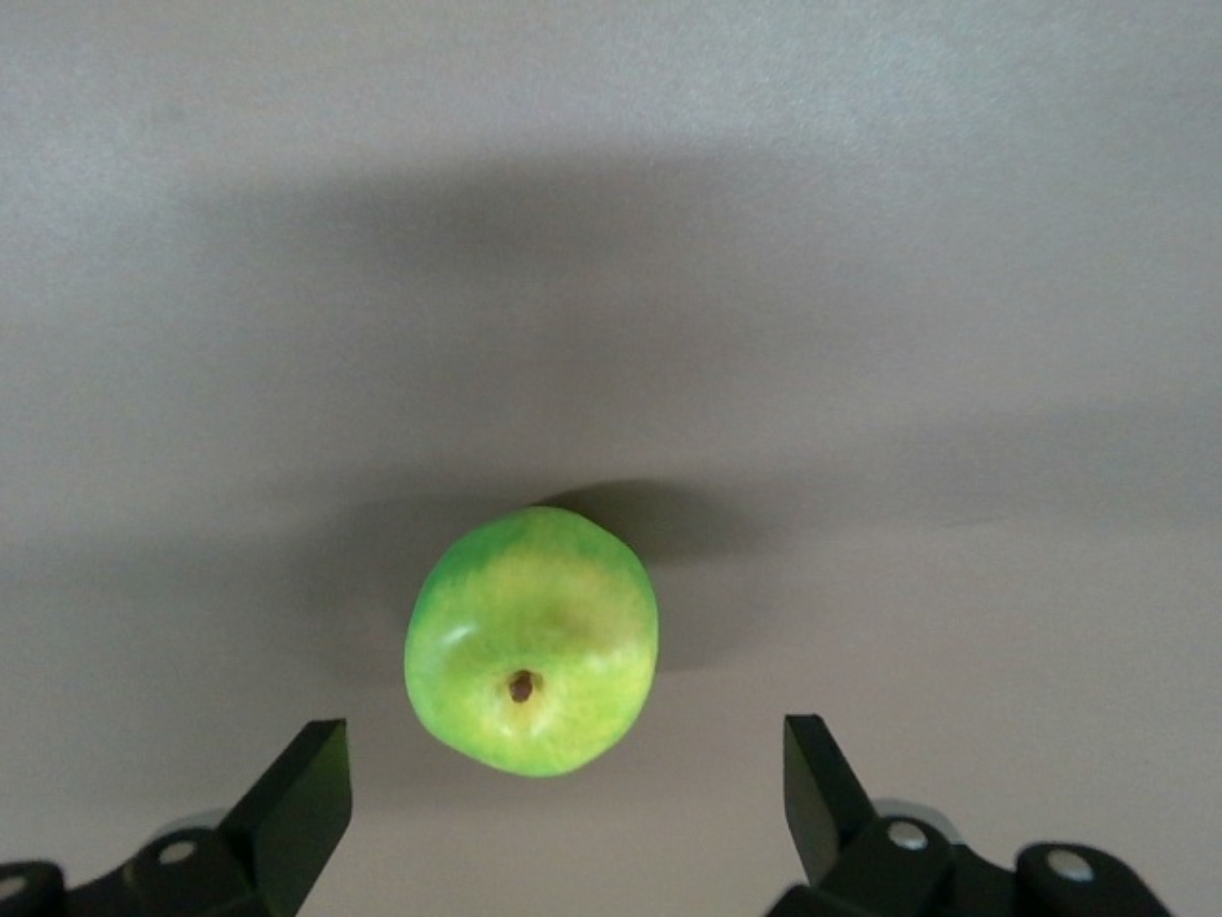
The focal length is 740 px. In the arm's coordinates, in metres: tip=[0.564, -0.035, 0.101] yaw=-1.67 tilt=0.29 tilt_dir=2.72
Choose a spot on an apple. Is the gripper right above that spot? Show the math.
Apple: pixel (531, 631)
Where the gripper would land: (594, 592)
Error right in the picture ≈ -0.016 m
Error up in the picture ≈ -0.007 m
Picture right, in the arm's axes = (cos(yaw), sin(yaw)) = (cos(-1.67), sin(-1.67)) = (-0.099, -0.995)
Picture up, in the arm's axes = (-sin(yaw), cos(yaw)) = (0.995, -0.099)
Move = error right · picture right + error up · picture up = -0.016 · (-0.099, -0.995) + (-0.007) · (0.995, -0.099) = (-0.005, 0.017) m
New position = tip + move = (0.564, -0.035) + (-0.005, 0.017) = (0.559, -0.018) m
Length of the move = √((-0.005)² + 0.017²) = 0.018 m
Lined up (within 0.02 m)? 0.018 < 0.02, so yes
